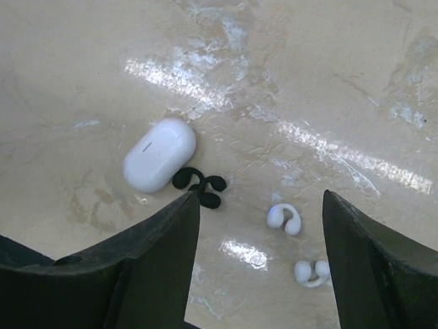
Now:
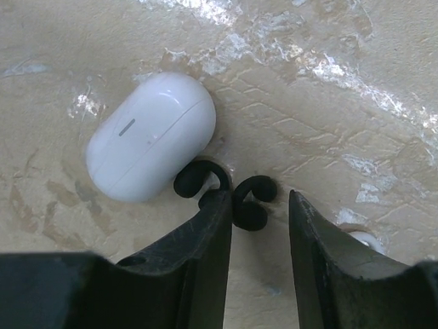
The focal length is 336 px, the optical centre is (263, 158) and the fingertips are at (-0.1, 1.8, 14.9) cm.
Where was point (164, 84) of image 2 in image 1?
[167, 124]
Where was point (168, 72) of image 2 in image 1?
[169, 118]
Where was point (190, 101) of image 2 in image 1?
[182, 131]
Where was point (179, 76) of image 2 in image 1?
[175, 119]
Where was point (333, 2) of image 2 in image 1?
[257, 77]
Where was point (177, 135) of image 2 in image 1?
[174, 151]
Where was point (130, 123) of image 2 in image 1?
[149, 144]
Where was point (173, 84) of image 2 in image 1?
[172, 123]
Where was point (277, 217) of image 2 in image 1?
[233, 199]
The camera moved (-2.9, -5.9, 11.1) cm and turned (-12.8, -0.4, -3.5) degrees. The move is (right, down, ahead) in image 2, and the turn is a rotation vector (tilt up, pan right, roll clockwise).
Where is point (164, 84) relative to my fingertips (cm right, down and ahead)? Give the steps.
Same point in image 1: (167, 124)
Lens distortion: small
Without the rotation = (167, 124) rotated by (12.8, 0.4, 3.5) degrees = (169, 39)
Shift in y = 39 − 84 = -45 px
Pixels from centre = 39 − 158 = -119 px
Depth = (focal length × move down − pixels from centre × move ahead) ÷ shift = (336 × (-5.9) − (-119) × 11.1) ÷ (-45) = (-1982.4 − (-1320.9)) ÷ (-45) = -661.5 ÷ (-45) = 14.7 cm
Right of the camera = (x − centre x) × depth ÷ focal length = (164 − 263) × 14.7 ÷ 336 = -4.3 cm
Down from the camera = (y − centre y) × depth ÷ focal length = (84 − 158) × 14.7 ÷ 336 = -3.2 cm
From the fingertips = (right, down, depth) − fingertips = (-4.3, -3.2, 14.7) − (-0.1, 1.8, 14.9) = (-4.2, -5.0, -0.2) cm
Between the fingers? no
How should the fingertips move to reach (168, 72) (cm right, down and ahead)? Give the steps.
Same point in image 1: (169, 118)
Lens distortion: small
Without the rotation = (169, 118) rotated by (12.8, 0.4, 3.5) degrees = (171, 33)
Shift in y = 33 − 72 = -39 px
Pixels from centre = 33 − 158 = -125 px
Depth = (focal length × move down − pixels from centre × move ahead) ÷ shift = (336 × (-5.9) − (-125) × 11.1) ÷ (-39) = (-1982.4 − (-1387.5)) ÷ (-39) = -594.9 ÷ (-39) = 15.3 cm
Right of the camera = (x − centre x) × depth ÷ focal length = (168 − 263) × 15.3 ÷ 336 = -4.3 cm
Down from the camera = (y − centre y) × depth ÷ focal length = (72 − 158) × 15.3 ÷ 336 = -3.9 cm
From the fingertips = (right, down, depth) − fingertips = (-4.3, -3.9, 15.3) − (-0.1, 1.8, 14.9) = (-4.2, -5.7, 0.4) cm
Between the fingers? no
